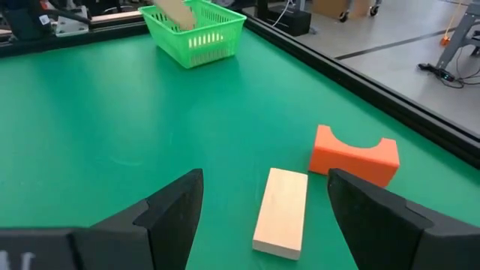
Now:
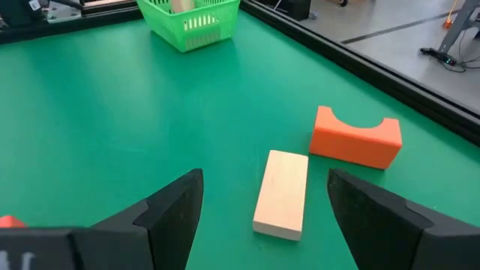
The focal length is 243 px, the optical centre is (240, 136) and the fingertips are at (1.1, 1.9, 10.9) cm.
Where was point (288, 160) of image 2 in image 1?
[288, 178]
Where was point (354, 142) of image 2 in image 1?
[352, 161]
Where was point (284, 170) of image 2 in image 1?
[284, 188]
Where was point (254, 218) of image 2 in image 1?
[254, 237]
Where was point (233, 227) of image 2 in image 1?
[233, 245]
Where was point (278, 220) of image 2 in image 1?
[278, 239]
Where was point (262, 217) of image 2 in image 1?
[261, 236]
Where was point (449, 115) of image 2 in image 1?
[446, 135]
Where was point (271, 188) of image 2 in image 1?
[271, 207]
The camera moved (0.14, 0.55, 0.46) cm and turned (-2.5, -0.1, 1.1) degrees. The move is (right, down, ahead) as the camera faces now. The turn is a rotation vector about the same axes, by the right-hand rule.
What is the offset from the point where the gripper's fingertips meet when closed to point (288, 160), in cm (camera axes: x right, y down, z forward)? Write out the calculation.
In image 1: (288, 178)
Lens distortion: small
Without the rotation = (288, 178) rotated by (2.5, 0.1, -1.1) degrees = (289, 166)
Shift in y = 166 - 160 = 6 px, too small to triangulate
Depth by eye: about 17.7 cm
Right of the camera = (x - centre x) * depth / focal length = (288 - 240) * 17.7 / 243 = 3.5 cm
Down from the camera = (y - centre y) * depth / focal length = (160 - 136) * 17.7 / 243 = 1.7 cm
Offset = (right, down, depth) - fingertips = (3.5, 1.7, 17.7) - (1.1, 1.9, 10.9) = (2.4, -0.2, 6.8) cm
If I closed now, would that point be between the fingertips? no
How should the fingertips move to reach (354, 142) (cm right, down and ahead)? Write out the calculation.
In image 1: (352, 161)
Lens distortion: small
Without the rotation = (352, 161) rotated by (2.5, 0.1, -1.1) degrees = (352, 148)
Shift in y = 148 - 142 = 6 px, too small to triangulate
Depth by eye: about 18.0 cm
Right of the camera = (x - centre x) * depth / focal length = (354 - 240) * 18.0 / 243 = 8.4 cm
Down from the camera = (y - centre y) * depth / focal length = (142 - 136) * 18.0 / 243 = 0.4 cm
Offset = (right, down, depth) - fingertips = (8.4, 0.4, 18.0) - (1.1, 1.9, 10.9) = (7.3, -1.5, 7.1) cm
If I closed now, would that point be between the fingertips? no
